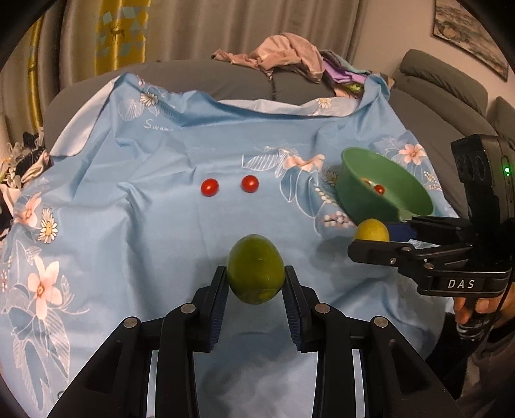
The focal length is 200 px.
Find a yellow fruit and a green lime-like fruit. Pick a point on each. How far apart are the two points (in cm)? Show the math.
Yellow fruit: pixel (370, 230), depth ~ 14.4 cm
Green lime-like fruit: pixel (254, 261), depth ~ 9.8 cm
Offset across the image ~ 9.6 cm
Depth offset = 14.4 - 9.8 = 4.6 cm
Straight-line distance = sqrt(offset across the image**2 + depth offset**2) = sqrt(9.6**2 + 4.6**2) = 10.6 cm
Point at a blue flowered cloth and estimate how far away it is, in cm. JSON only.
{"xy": [117, 235], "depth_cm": 19.0}
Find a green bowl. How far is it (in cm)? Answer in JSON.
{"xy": [405, 199], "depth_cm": 33.9}
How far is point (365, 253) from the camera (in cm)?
13.3
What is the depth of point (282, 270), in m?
0.105
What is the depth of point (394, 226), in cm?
15.7
